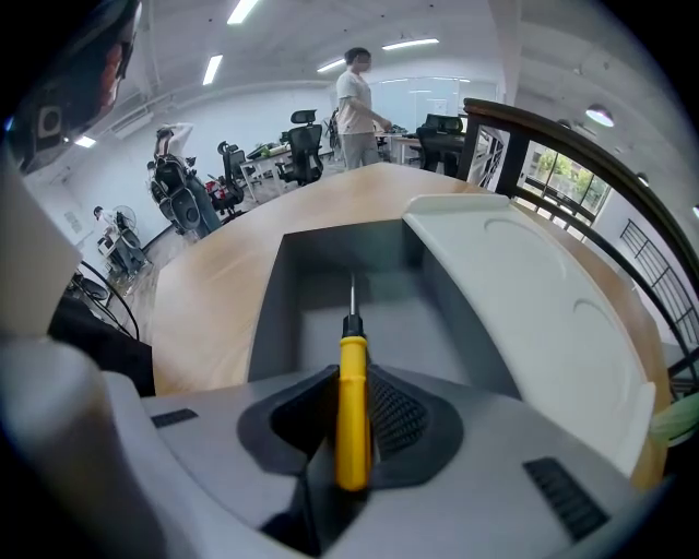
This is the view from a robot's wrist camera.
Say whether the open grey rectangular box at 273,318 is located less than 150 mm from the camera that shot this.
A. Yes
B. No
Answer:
A
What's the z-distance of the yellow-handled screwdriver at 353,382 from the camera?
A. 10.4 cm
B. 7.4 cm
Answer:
A
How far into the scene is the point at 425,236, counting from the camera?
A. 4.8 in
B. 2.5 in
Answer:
A
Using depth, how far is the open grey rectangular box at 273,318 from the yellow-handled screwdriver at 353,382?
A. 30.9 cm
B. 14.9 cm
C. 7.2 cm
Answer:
C
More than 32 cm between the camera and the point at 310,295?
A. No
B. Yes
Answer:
A
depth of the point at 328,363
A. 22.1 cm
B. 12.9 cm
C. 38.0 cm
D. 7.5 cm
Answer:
B
